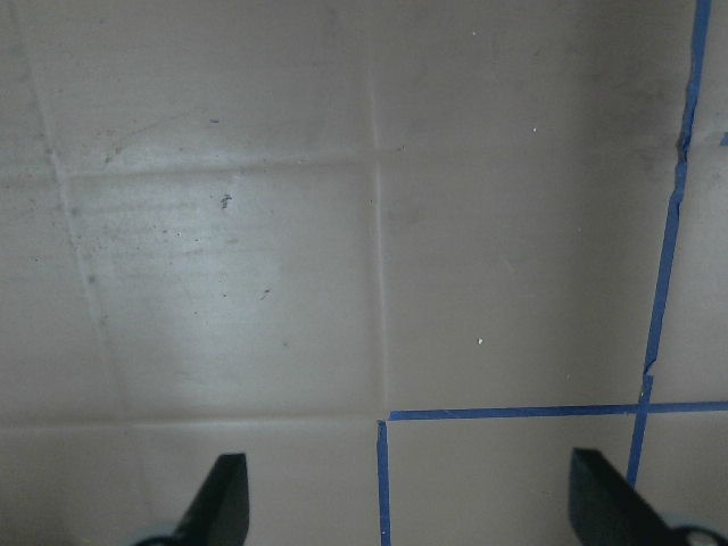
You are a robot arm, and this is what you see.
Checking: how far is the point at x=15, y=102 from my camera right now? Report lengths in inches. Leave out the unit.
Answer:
15.8
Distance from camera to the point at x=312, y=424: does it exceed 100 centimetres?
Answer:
No
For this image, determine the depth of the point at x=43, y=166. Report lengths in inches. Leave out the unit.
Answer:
16.5
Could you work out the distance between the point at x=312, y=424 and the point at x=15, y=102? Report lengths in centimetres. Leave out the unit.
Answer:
36.2
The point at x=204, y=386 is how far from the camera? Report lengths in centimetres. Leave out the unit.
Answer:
48.5
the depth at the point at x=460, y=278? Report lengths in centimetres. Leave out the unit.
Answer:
43.9
